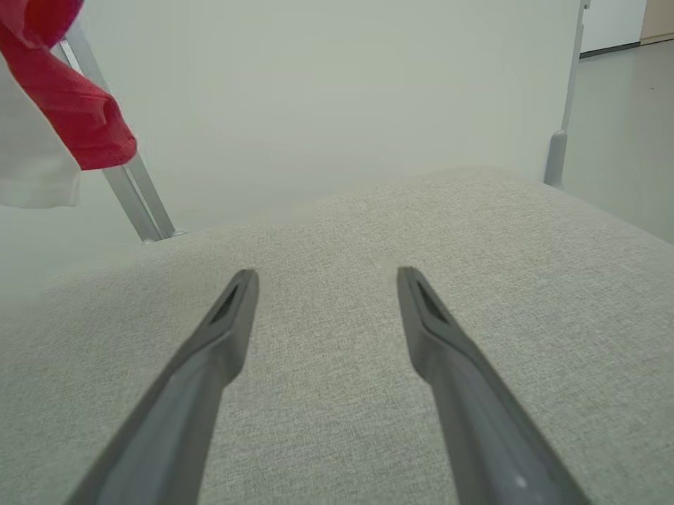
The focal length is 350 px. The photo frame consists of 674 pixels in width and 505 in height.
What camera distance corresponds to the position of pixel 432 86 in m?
0.732

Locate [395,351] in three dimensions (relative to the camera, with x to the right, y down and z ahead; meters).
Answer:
(0.038, 0.065, 0.228)

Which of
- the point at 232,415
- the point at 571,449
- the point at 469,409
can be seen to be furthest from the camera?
the point at 232,415

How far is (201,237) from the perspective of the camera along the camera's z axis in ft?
1.359

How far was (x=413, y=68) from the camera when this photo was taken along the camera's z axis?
2.306ft

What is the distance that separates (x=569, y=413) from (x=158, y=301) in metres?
0.311

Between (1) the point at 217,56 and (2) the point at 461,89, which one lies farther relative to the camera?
(2) the point at 461,89

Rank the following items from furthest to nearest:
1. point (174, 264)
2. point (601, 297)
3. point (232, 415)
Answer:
1. point (174, 264)
2. point (601, 297)
3. point (232, 415)

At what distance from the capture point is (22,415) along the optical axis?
0.220m

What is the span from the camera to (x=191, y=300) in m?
0.300

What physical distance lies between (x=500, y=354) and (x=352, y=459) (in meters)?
0.110

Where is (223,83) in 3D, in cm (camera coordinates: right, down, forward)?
(-21.1, -31.5, 62.7)

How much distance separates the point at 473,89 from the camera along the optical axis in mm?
758

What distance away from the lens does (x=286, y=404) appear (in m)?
0.207

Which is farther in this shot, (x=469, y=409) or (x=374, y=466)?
(x=374, y=466)

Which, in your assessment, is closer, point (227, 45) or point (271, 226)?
point (271, 226)

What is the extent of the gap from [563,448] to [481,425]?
0.151 metres

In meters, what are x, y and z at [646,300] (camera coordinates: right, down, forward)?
(0.210, 0.033, 0.242)

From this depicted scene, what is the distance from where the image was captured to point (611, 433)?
0.574 ft

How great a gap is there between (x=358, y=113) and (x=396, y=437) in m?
0.659

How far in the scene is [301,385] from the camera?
0.707 feet

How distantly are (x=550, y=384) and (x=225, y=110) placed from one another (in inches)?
25.98

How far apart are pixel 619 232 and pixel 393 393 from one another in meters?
0.260
